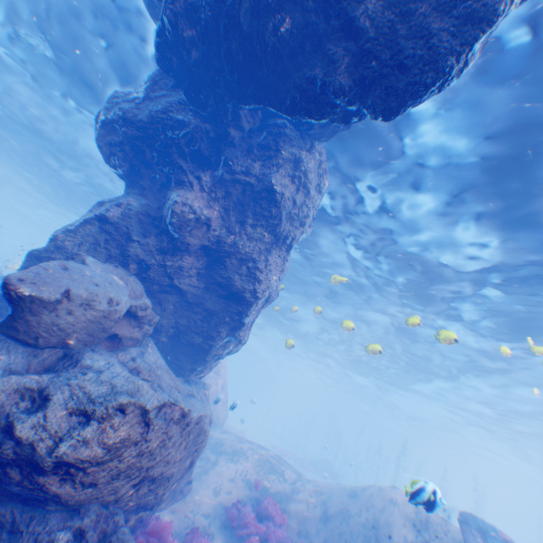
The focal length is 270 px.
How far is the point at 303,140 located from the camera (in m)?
8.62

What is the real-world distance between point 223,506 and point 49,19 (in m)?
19.5

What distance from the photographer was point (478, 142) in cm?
781

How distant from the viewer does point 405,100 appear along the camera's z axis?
190 inches

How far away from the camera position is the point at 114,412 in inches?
185

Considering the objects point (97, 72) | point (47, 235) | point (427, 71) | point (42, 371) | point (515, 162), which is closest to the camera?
point (427, 71)

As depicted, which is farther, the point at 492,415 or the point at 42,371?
the point at 492,415

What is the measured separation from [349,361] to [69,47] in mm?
35221

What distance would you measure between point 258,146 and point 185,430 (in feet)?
26.2

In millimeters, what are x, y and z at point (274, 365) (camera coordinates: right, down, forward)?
(729, 23006, 66625)

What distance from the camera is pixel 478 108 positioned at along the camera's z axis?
7152 mm

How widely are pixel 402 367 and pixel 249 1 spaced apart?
29877 millimetres

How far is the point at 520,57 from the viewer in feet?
19.9

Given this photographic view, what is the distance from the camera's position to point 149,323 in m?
8.04

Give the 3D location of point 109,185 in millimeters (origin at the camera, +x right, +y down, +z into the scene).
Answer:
(-12362, -6587, 20766)

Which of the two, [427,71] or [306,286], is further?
[306,286]

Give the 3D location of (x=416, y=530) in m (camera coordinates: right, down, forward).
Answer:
(5.13, 9.19, 9.62)

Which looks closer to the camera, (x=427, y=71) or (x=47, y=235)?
(x=427, y=71)

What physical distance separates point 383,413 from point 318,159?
2473 inches

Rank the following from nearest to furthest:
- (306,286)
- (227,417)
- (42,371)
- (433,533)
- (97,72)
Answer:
(42,371) → (433,533) → (97,72) → (306,286) → (227,417)

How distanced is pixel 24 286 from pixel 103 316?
5.52 ft

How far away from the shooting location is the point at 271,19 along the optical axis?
16.7ft

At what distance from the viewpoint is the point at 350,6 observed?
436cm
